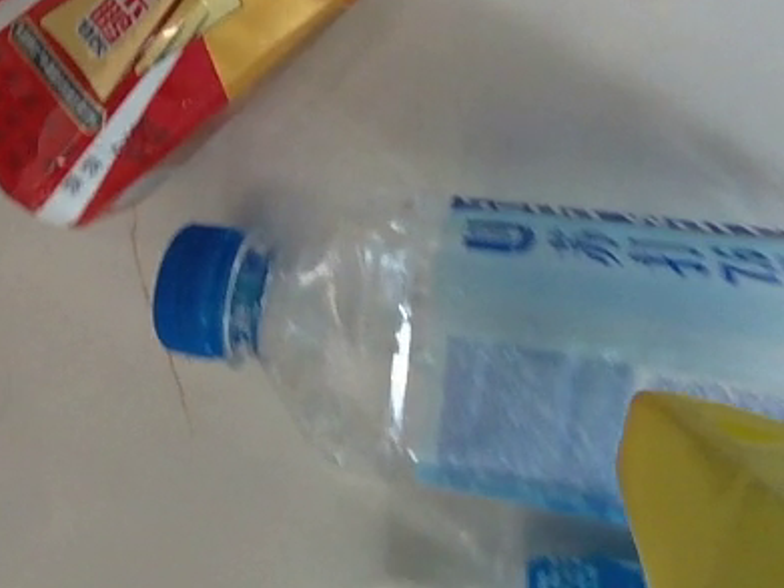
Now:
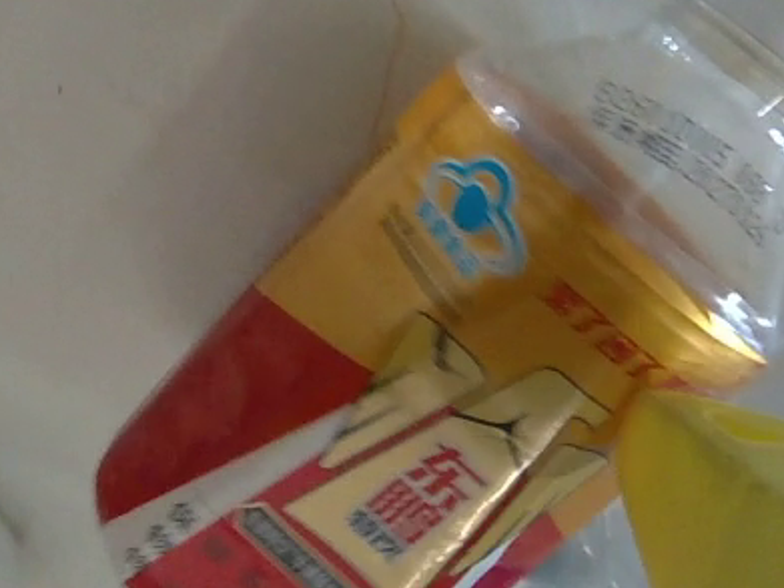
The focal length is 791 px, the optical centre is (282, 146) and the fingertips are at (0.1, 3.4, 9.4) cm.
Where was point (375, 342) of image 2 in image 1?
out of view
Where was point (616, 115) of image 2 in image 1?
out of view
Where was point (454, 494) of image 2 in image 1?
[140, 5]
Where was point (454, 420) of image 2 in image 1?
out of view
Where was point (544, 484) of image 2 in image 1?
[195, 2]
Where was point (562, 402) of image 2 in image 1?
out of view
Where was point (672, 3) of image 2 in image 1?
out of view
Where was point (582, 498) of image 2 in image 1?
[227, 36]
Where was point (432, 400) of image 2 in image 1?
out of view
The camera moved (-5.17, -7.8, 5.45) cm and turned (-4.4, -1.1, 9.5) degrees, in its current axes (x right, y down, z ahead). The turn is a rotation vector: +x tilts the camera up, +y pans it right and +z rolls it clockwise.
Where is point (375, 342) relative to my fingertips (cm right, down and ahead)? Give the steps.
In image 1: out of view, so can't triangulate
Depth by eye ≈ 9.9 cm
Right of the camera = (x - centre x) · depth / focal length = (375 - 282) · 9.9 / 791 = 1.2 cm
Down from the camera = (y - centre y) · depth / focal length = (342 - 146) · 9.9 / 791 = 2.5 cm
Offset = (right, down, depth) - fingertips = (1.2, 2.5, 9.9) - (0.1, 3.4, 9.4) = (1.1, -0.9, 0.5) cm
Would closing now pinch that exact spot? maybe
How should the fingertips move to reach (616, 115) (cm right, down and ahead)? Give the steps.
In image 1: out of view, so can't triangulate
Depth by eye ≈ 9.4 cm
Right of the camera = (x - centre x) · depth / focal length = (616 - 282) · 9.4 / 791 = 4.0 cm
Down from the camera = (y - centre y) · depth / focal length = (115 - 146) · 9.4 / 791 = -0.4 cm
Offset = (right, down, depth) - fingertips = (4.0, -0.4, 9.4) - (0.1, 3.4, 9.4) = (3.9, -3.8, 0.0) cm
Would closing now pinch that exact spot? no
